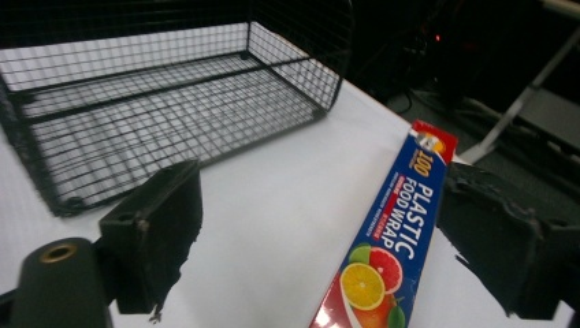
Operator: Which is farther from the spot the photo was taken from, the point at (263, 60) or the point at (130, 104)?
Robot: the point at (263, 60)
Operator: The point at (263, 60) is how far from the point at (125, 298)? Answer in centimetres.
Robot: approximately 48.3 centimeters
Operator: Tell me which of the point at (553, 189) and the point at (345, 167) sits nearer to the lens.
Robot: the point at (345, 167)
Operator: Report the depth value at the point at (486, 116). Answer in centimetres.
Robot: approximately 177.1 centimeters
